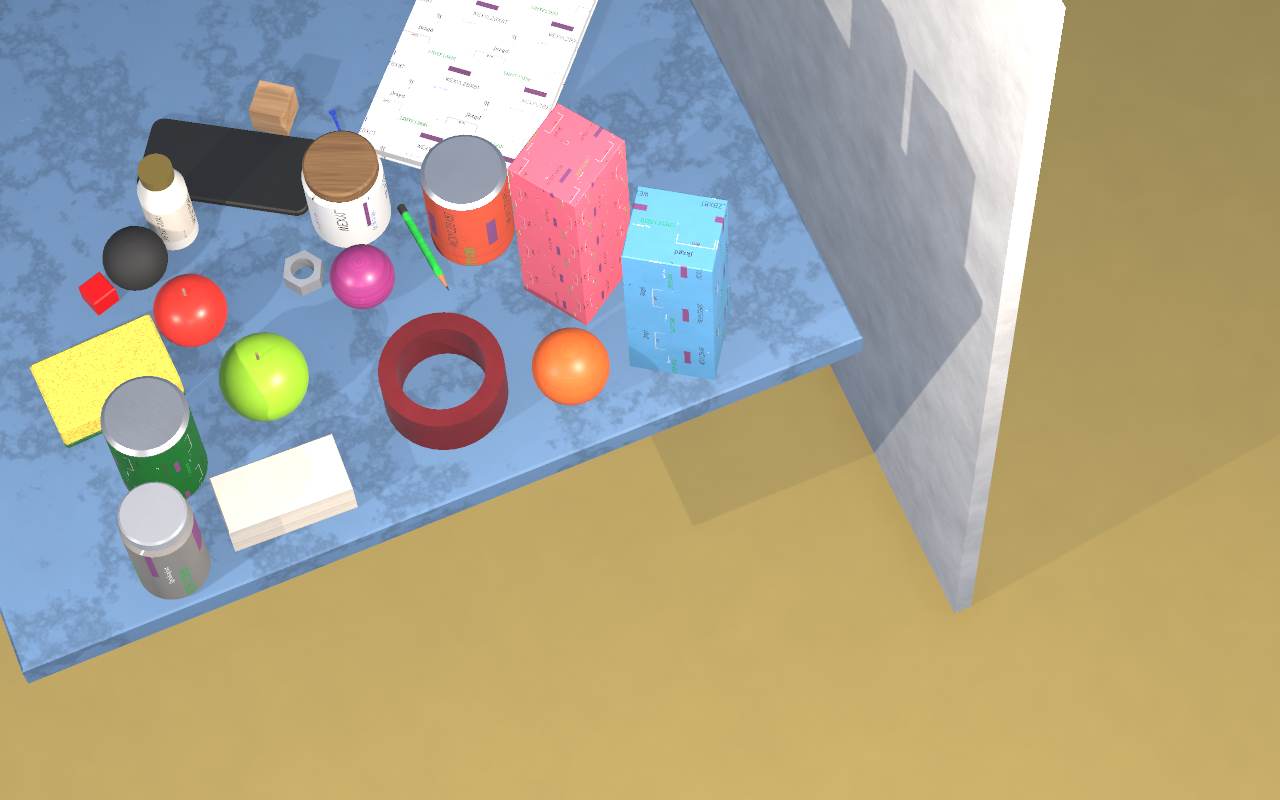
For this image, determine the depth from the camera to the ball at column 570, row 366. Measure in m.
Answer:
2.80
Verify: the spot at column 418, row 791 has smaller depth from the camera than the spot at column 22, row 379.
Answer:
no
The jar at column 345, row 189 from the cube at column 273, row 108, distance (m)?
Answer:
0.15
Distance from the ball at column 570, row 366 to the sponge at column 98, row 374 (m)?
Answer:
0.41
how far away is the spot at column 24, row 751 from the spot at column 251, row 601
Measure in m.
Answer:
0.29
